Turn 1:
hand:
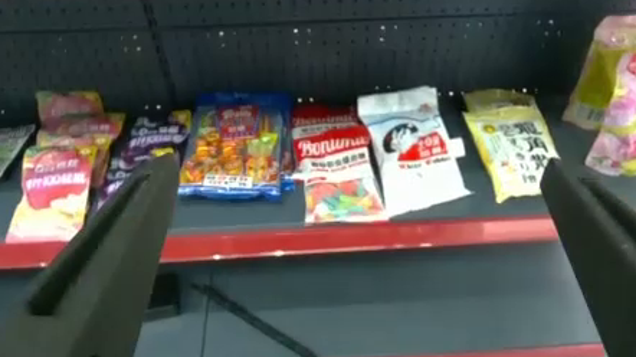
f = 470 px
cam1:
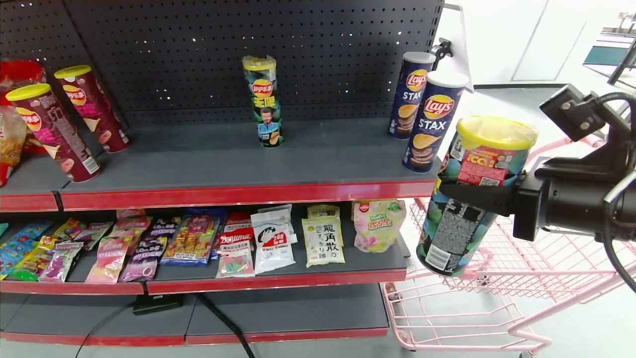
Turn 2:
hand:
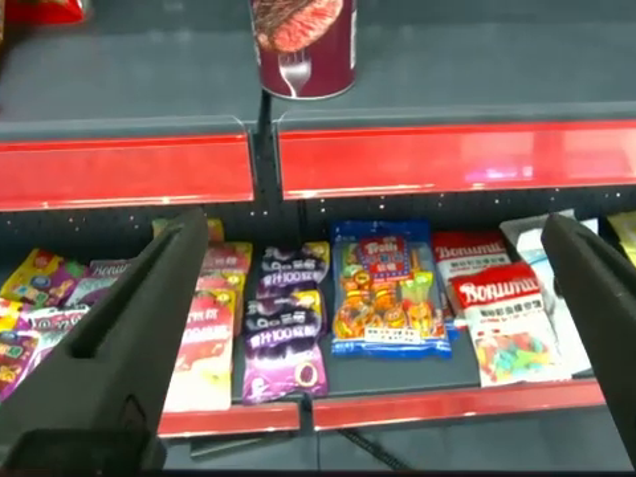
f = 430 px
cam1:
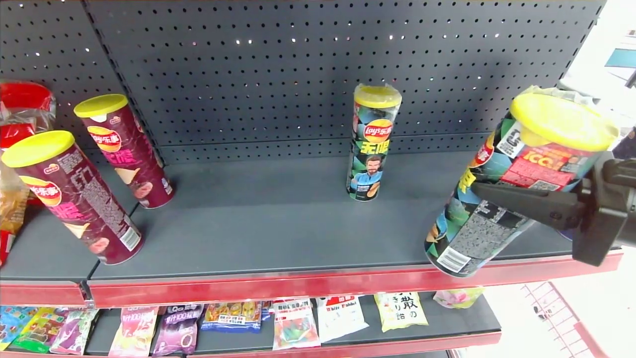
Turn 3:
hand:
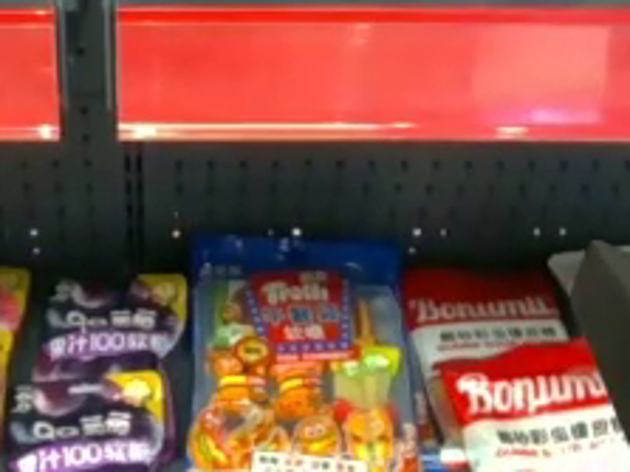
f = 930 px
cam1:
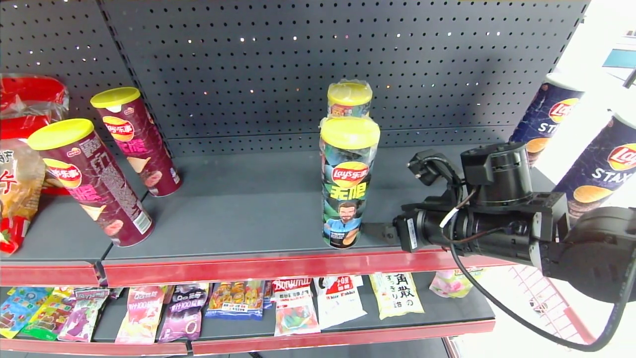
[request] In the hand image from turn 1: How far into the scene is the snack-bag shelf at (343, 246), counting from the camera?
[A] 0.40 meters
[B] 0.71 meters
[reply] B
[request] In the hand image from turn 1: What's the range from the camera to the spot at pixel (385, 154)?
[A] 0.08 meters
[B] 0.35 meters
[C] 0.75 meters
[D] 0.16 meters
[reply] C
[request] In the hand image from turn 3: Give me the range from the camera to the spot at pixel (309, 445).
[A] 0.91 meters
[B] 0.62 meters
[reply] B
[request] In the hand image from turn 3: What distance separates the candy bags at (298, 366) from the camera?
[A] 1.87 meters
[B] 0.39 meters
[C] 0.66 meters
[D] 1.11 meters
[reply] C
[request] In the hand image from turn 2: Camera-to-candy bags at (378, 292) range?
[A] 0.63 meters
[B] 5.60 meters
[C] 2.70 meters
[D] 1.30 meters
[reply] A
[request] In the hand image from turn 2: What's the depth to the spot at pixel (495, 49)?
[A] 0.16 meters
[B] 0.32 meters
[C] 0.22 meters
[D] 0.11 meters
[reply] B
